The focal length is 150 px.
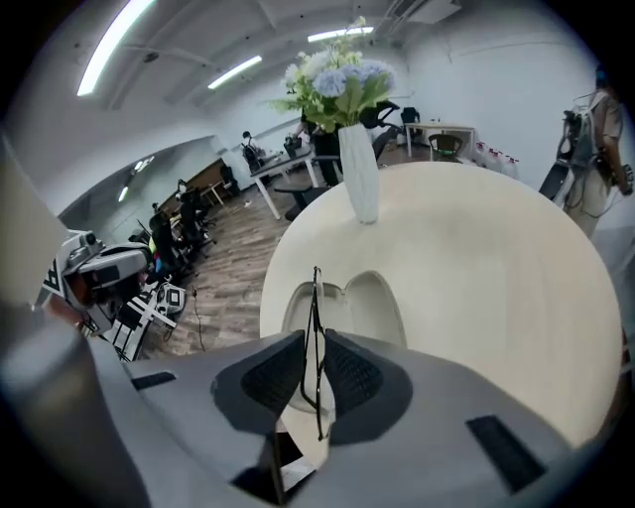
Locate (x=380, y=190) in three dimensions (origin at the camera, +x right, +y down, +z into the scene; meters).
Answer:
(0.204, -0.215, 0.439)

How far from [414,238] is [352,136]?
0.22 m

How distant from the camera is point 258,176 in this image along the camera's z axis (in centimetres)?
167.8

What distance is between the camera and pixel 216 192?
407.6cm

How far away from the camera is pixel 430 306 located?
0.567 ft

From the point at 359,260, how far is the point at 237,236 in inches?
93.62

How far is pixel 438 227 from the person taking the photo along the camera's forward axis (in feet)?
0.85

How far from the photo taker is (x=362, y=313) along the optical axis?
7.52 inches

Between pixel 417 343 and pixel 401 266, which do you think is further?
pixel 401 266

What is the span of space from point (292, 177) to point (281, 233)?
7.779 feet

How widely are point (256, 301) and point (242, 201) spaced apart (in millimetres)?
3371

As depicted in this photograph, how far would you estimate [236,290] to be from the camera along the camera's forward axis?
1373 mm

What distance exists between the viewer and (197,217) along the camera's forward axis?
276.6 cm

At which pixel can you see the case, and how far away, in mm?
(346,296), 216 mm

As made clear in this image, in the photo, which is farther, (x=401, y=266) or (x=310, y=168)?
(x=310, y=168)

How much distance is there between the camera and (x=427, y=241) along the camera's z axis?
0.25 m

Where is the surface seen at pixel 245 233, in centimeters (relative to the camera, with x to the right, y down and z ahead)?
(-111.9, -35.7, 219.2)

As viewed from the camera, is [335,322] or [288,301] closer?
[335,322]

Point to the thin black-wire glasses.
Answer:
(315,327)
